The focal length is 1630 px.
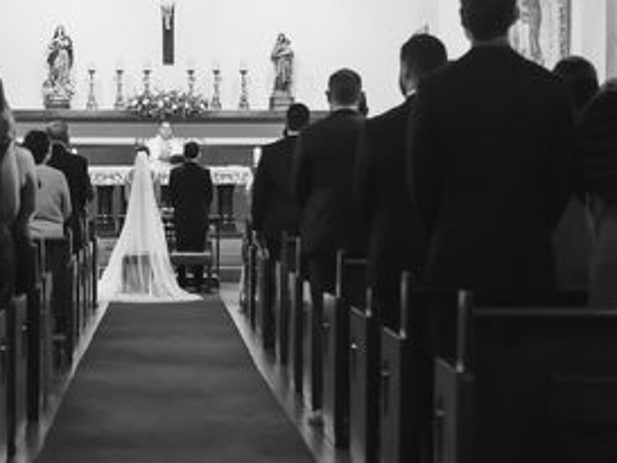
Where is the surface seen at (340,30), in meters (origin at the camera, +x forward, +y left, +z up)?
(19.38, -0.37, 2.39)

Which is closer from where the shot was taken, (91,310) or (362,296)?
(362,296)

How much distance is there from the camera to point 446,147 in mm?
3894

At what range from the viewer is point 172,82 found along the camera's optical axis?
63.2ft

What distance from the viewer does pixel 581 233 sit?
4.60 metres

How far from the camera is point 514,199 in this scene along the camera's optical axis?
3903 millimetres

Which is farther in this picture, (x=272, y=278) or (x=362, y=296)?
(x=272, y=278)

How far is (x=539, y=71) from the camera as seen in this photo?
13.0 ft

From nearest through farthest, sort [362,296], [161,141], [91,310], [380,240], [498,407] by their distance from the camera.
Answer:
[498,407], [380,240], [362,296], [91,310], [161,141]

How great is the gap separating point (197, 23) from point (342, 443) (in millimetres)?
14108

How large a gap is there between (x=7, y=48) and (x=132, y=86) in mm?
1542

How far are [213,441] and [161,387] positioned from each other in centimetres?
147

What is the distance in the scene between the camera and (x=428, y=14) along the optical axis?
18.9m

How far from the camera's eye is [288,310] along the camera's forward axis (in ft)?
25.8

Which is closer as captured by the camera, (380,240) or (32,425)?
(380,240)

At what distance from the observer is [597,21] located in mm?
13196

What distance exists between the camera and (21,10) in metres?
19.0

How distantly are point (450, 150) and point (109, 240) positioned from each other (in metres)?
12.2

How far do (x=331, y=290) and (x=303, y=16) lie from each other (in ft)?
43.4

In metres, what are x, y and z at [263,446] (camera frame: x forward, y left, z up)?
(5.83, 0.16, -0.77)

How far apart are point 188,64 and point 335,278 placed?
1320 cm

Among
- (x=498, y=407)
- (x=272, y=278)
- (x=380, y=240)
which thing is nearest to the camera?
(x=498, y=407)

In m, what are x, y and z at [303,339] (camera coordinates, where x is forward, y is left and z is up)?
(6.99, 0.02, -0.46)
